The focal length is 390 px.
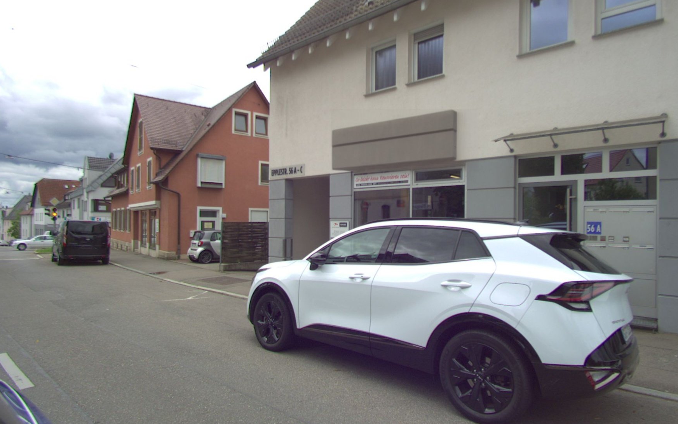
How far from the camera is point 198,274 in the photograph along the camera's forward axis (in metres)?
13.1

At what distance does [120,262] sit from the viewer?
1865 cm

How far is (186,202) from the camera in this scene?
65.9 feet

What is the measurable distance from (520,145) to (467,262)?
4.52m

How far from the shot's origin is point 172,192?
19523 millimetres

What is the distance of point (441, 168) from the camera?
8.03 meters

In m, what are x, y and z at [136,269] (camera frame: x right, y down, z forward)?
(-7.91, 2.19, 15.03)

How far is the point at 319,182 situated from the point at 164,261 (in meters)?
10.7

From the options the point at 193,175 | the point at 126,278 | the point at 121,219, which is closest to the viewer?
the point at 126,278

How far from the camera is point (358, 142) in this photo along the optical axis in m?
9.25

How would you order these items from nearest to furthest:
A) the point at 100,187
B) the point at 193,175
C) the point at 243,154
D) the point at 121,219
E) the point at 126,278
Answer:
the point at 126,278 → the point at 193,175 → the point at 243,154 → the point at 121,219 → the point at 100,187

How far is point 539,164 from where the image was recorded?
829 centimetres

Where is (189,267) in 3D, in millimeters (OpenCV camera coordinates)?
(-6231, 2226, 15995)

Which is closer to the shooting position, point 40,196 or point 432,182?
point 432,182

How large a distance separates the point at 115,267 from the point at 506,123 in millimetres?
15935

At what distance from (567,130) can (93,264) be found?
19.2m

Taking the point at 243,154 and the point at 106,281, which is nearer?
the point at 106,281

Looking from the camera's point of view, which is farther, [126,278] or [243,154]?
[243,154]

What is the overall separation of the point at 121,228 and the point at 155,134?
1241 centimetres

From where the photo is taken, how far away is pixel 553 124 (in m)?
6.67

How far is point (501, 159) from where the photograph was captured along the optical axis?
23.6 ft

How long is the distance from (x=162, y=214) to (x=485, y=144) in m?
17.8

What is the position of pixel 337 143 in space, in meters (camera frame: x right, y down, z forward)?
(-0.05, -1.69, 9.82)
